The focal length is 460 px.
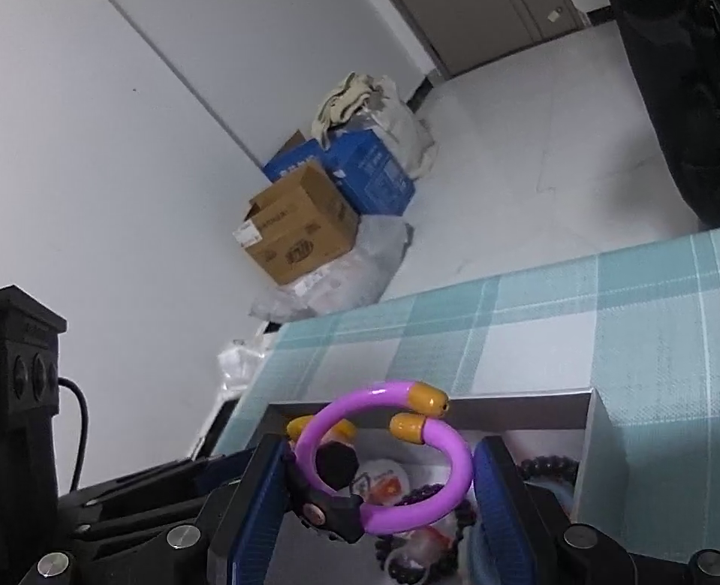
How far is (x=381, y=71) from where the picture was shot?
2.037 metres

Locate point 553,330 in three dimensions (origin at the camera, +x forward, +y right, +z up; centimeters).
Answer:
(24.2, 10.8, -2.0)

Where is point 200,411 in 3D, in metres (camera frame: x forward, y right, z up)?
(1.120, -0.414, -0.300)

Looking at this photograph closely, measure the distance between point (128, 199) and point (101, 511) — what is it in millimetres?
1090

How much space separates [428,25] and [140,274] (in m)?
1.960

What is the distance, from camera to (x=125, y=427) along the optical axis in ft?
3.168

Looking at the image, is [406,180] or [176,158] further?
[406,180]

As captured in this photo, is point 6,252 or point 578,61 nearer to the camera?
point 6,252

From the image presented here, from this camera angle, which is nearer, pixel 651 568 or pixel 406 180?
pixel 651 568

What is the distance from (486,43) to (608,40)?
71.6 centimetres

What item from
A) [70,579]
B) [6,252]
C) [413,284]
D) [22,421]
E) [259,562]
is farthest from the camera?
[413,284]

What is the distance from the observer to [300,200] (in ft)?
3.682

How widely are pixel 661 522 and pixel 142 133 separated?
1.309m

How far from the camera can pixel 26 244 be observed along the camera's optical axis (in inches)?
33.43

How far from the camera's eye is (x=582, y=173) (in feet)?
3.435

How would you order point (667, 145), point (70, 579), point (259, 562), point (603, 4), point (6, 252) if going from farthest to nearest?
point (603, 4) > point (6, 252) > point (667, 145) > point (259, 562) > point (70, 579)

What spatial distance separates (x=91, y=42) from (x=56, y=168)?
15.94 inches

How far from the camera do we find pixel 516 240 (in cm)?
102.1

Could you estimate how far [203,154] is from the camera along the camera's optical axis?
124.6 cm

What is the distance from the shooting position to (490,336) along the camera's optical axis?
0.890 ft

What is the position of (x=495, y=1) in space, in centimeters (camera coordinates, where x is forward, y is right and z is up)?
(190.0, 64.2, 146.1)

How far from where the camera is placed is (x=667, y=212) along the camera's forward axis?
0.782m

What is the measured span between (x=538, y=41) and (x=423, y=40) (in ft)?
1.995
